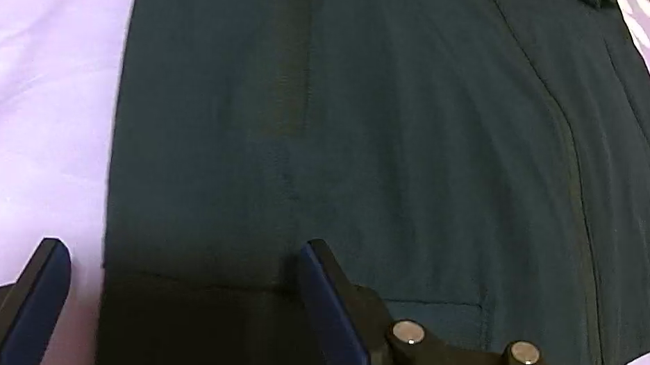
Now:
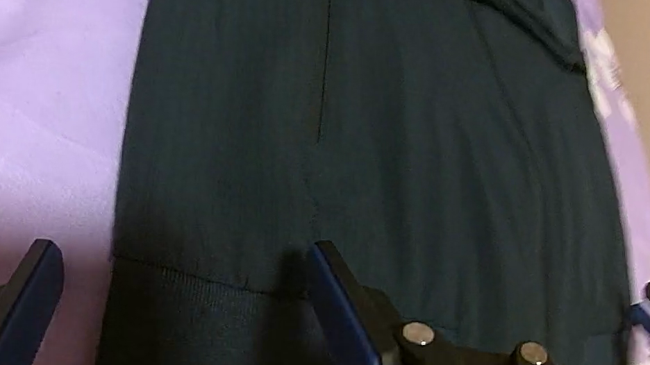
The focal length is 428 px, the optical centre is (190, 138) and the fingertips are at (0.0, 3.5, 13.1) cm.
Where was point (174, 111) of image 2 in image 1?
[152, 132]
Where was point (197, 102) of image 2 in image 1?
[174, 120]
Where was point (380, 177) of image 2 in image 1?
[373, 158]
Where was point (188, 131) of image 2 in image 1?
[166, 147]
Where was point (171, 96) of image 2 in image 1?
[149, 118]
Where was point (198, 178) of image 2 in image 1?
[177, 188]
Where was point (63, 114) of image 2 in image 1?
[56, 152]
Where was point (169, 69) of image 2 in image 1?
[146, 94]
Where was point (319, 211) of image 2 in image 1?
[302, 204]
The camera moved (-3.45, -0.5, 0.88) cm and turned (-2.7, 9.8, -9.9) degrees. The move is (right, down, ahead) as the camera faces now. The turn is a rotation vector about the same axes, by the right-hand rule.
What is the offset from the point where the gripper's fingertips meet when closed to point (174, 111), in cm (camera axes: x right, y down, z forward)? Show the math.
Match in image 1: (152, 132)
Lens distortion: small
Corrected for the turn = (152, 132) rotated by (2.7, -9.8, 9.9) degrees = (80, 98)
Parallax in x = 80 - 174 = -94 px
Pixels from centre = 80 - 190 = -110 px
Depth = (focal length * move right - pixels from centre * move ahead) / parallax = (428 * (-3.45) - (-110) * 0.88) / (-94) = (-1476.6 - (-96.8)) / (-94) = -1379.8 / (-94) = 14.7 cm
Right of the camera = (x - centre x) * depth / focal length = (174 - 190) * 14.7 / 428 = -0.5 cm
Down from the camera = (y - centre y) * depth / focal length = (111 - 138) * 14.7 / 428 = -0.9 cm
Offset = (right, down, depth) - fingertips = (-0.5, -0.9, 14.7) - (0.0, 3.5, 13.1) = (-0.5, -4.4, 1.6) cm
If I closed now, would that point be between the fingertips? no
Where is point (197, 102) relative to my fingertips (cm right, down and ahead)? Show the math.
Match in image 1: (174, 120)
Lens distortion: small
Corrected for the turn = (174, 120) rotated by (2.7, -9.8, 9.9) degrees = (105, 90)
Parallax in x = 105 - 197 = -92 px
Pixels from centre = 105 - 190 = -85 px
Depth = (focal length * move right - pixels from centre * move ahead) / parallax = (428 * (-3.45) - (-85) * 0.88) / (-92) = (-1476.6 - (-74.8)) / (-92) = -1401.8 / (-92) = 15.2 cm
Right of the camera = (x - centre x) * depth / focal length = (197 - 190) * 15.2 / 428 = 0.2 cm
Down from the camera = (y - centre y) * depth / focal length = (102 - 138) * 15.2 / 428 = -1.3 cm
Offset = (right, down, depth) - fingertips = (0.2, -1.3, 15.2) - (0.0, 3.5, 13.1) = (0.2, -4.8, 2.1) cm
If I closed now, would that point be between the fingertips? no
